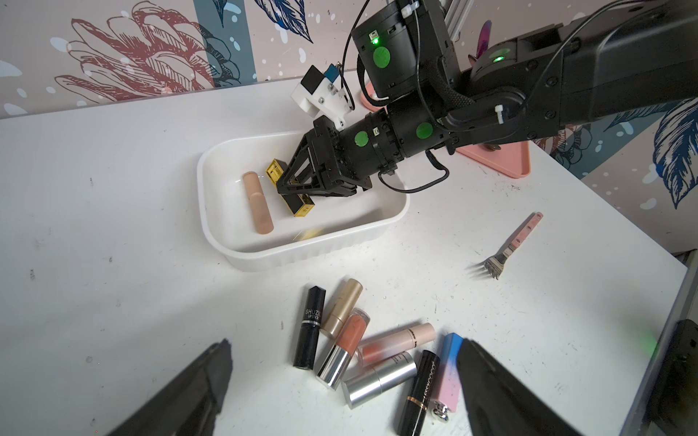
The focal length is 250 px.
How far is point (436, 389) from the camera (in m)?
0.253
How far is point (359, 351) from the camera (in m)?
0.262
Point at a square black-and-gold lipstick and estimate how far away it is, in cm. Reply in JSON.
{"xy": [302, 206], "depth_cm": 30.3}
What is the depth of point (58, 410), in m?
0.200
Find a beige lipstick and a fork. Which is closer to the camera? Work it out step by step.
Beige lipstick: at (258, 202), depth ~ 32.2 cm
Fork: at (506, 249), depth ~ 38.1 cm
Compare the depths: 32.2 < 38.1
Closer to the camera: beige lipstick
